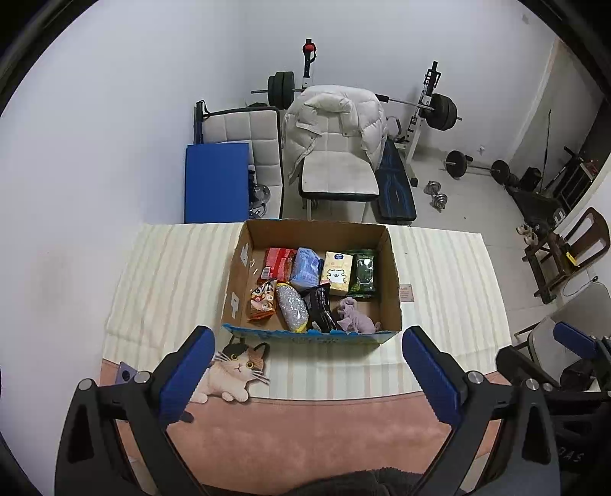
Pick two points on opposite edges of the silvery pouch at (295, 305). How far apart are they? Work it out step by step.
Real span ≈ 5.5 cm
Edges: (280, 311), (304, 302)
Span in the image = √((304 - 280)² + (311 - 302)²) = 26 px
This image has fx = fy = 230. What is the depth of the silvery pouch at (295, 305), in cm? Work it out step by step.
Depth = focal length × real span / span in the image = 230 × 5.5 / 26 = 48.7 cm
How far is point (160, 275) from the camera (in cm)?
56.6
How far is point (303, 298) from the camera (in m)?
0.525
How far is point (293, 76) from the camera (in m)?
1.343
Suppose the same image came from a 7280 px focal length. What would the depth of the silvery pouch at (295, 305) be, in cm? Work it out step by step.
Depth = focal length × real span / span in the image = 7280 × 5.5 / 26 = 1540.0 cm
